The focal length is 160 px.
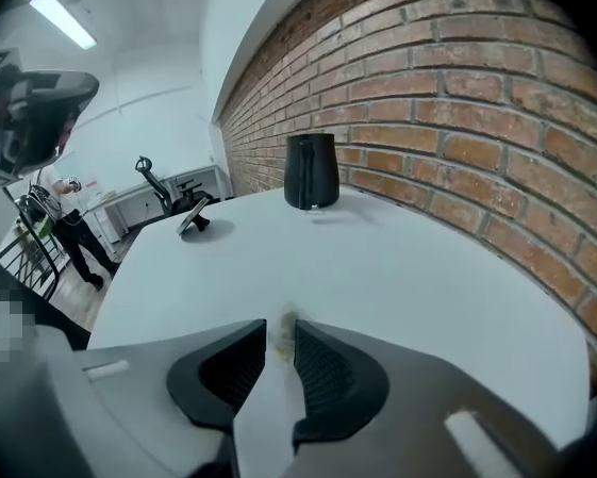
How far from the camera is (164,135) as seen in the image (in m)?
1.767

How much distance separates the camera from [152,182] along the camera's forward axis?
3.883 feet

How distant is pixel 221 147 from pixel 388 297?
2961mm

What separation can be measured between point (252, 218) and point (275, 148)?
670 millimetres

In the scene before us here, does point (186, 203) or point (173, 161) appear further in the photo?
point (173, 161)

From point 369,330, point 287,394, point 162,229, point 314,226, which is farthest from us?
point 162,229

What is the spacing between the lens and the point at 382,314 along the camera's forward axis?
13.9 centimetres

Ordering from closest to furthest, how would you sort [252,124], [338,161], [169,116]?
1. [338,161]
2. [252,124]
3. [169,116]

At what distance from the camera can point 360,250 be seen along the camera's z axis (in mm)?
220

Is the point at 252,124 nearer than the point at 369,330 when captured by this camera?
No

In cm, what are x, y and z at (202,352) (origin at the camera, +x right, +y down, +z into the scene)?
(-4.3, 5.2, 5.5)

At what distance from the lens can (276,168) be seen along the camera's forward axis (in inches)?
34.51

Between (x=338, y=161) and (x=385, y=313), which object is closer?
(x=385, y=313)

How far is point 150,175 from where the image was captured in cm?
119.4

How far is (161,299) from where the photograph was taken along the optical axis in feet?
0.489

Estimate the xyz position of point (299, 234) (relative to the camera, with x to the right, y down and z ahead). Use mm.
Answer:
(2, -7, 260)

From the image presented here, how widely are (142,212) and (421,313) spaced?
354.1cm

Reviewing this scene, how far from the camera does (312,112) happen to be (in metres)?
0.485

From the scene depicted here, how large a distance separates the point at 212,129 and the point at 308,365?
3.044 metres

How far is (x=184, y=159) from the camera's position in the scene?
207.9 cm

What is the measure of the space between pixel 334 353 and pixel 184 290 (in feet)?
0.613

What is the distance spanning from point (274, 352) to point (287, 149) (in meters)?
0.344

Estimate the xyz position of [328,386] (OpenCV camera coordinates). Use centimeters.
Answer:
(1.7, 7.4, 6.2)
